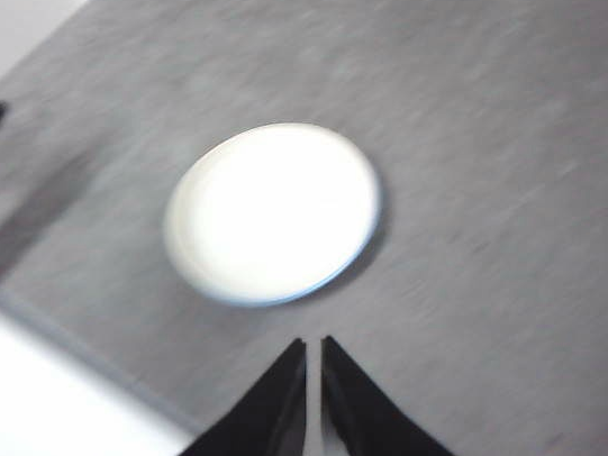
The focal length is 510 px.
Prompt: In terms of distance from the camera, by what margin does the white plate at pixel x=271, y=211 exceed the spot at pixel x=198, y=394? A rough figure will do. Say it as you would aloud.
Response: Eighty-one millimetres

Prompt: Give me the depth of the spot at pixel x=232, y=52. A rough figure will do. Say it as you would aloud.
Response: Six hundred ninety-nine millimetres

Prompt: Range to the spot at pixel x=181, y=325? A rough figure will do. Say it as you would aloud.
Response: Four hundred eighty-three millimetres

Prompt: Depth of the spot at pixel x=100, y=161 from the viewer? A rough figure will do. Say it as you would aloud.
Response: Six hundred thirty-three millimetres

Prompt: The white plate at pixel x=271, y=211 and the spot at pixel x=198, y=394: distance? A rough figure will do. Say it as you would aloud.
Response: One hundred ninety millimetres

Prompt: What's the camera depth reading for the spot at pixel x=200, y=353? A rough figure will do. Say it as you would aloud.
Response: Four hundred sixty-three millimetres

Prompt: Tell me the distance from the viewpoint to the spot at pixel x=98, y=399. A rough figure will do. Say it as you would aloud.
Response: Four hundred fifty-six millimetres

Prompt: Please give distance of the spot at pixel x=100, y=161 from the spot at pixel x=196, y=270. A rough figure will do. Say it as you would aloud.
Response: Two hundred thirty-five millimetres

